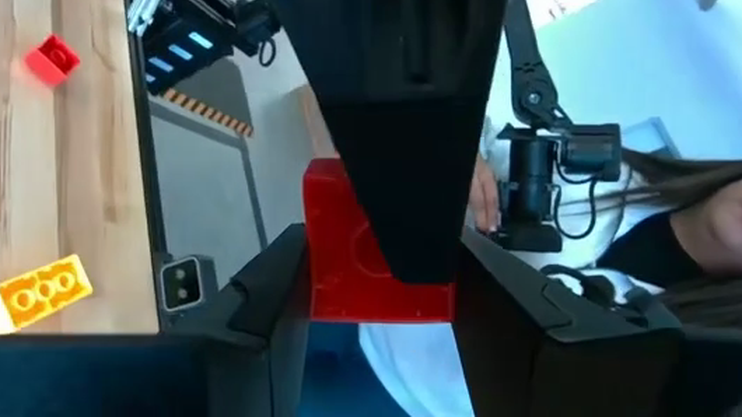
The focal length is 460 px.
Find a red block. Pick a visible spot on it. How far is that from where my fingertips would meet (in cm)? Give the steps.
Where the fingertips would meet: at (379, 248), depth ~ 11.0 cm
Red block: at (52, 60), depth ~ 40.4 cm
Forward = object depth - fingertip depth = 40.4 - 11.0 = 29.4 cm
Right of the fingertips ~ -26.6 cm
Down from the fingertips ~ -11.7 cm
Distance = sqrt(forward**2 + right**2 + down**2) = sqrt(29.4**2 + (-26.6)**2 + (-11.7)**2) = 41.3 cm
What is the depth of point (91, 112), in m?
0.449
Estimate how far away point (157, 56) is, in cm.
75.5
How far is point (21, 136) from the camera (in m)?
0.372
